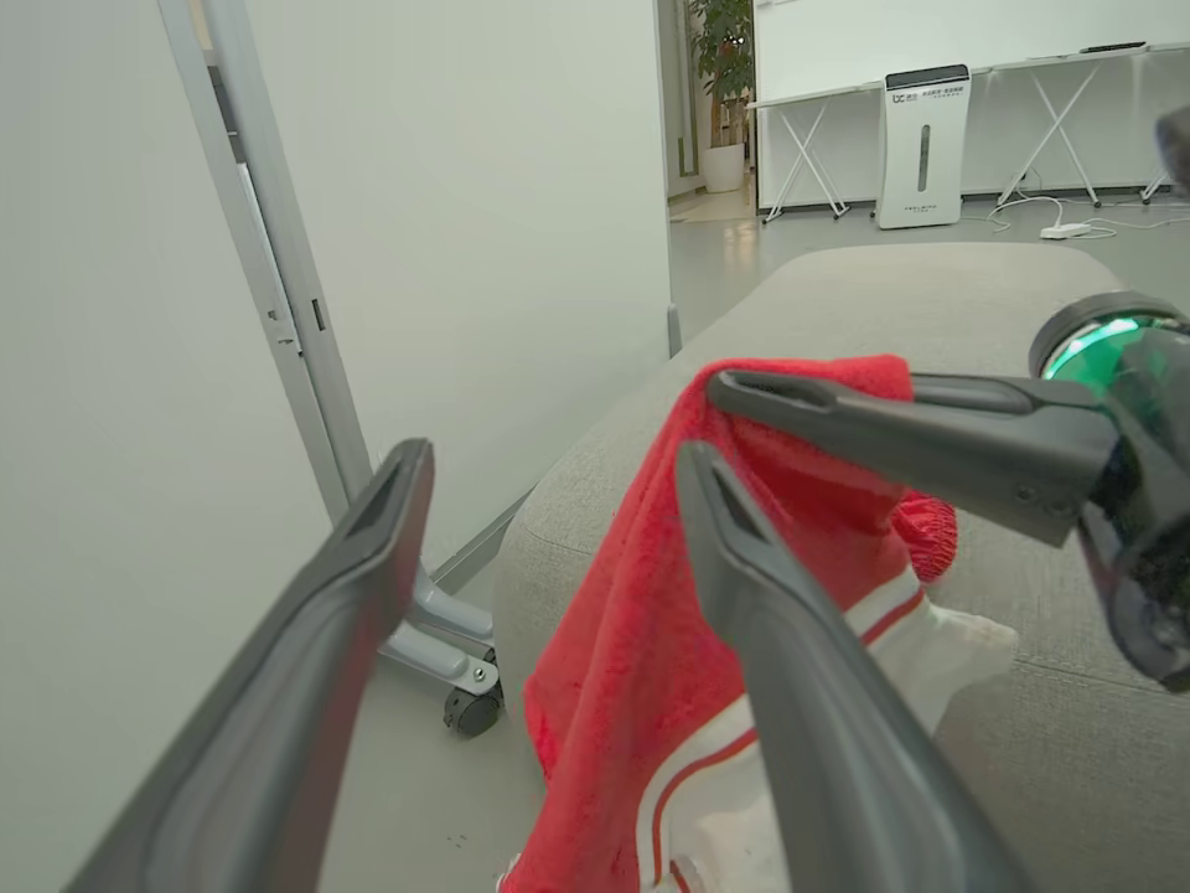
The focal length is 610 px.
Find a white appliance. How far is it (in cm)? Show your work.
Position in the image: (924, 94)
Endpoints: (883, 145), (962, 150)
Size in pixels = sqrt((962 - 883)^2 + (150 - 145)^2) = 79 px
Real size ≈ 35.0 cm
Distance = focal length * real size / size in pixels = 610 * 35.0 / 79 = 270.3 cm
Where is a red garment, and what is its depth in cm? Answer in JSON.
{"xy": [631, 684], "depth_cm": 14.4}
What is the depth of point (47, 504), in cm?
49.1
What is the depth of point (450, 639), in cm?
77.6
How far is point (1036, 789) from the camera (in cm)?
31.2
